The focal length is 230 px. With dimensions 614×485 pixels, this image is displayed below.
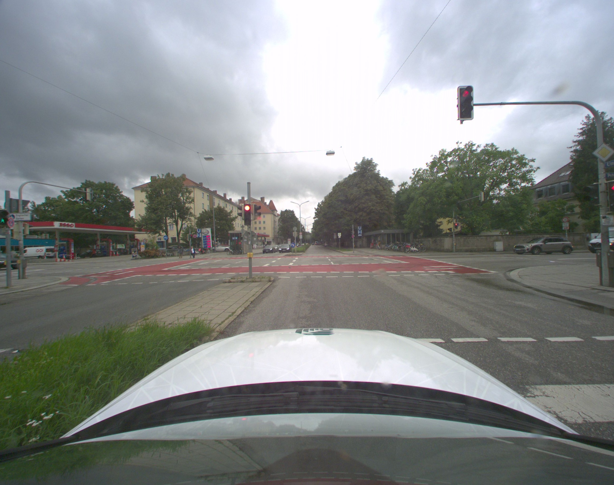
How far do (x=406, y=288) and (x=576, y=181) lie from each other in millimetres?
42688

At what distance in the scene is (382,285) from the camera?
26.6 feet

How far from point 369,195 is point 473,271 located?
125 ft

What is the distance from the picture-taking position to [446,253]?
81.0 ft

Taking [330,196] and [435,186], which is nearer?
[435,186]

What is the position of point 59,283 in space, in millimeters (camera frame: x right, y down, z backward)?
(-11811, 1951, -10762)

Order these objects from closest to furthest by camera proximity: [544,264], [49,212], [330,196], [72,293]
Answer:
[72,293] → [544,264] → [330,196] → [49,212]

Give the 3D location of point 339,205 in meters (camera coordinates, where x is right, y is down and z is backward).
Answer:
(6.29, -8.01, -52.12)

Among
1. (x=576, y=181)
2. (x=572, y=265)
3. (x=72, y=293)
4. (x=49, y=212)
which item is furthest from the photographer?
(x=49, y=212)

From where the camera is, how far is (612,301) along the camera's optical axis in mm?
5409

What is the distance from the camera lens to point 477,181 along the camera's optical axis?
23941mm

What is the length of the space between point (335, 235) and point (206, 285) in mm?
46687

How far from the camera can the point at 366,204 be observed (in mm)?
45661

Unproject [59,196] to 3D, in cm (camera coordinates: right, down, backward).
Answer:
(-7166, -1261, -6538)

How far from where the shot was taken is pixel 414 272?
11.0 metres

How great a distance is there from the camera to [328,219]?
167 feet

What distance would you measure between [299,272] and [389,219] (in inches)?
1741

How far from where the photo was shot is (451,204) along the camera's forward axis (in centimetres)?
2780

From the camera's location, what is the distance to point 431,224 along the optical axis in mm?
30972

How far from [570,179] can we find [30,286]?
54797mm

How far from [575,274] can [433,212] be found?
19.0 metres

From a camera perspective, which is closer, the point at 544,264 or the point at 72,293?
the point at 72,293
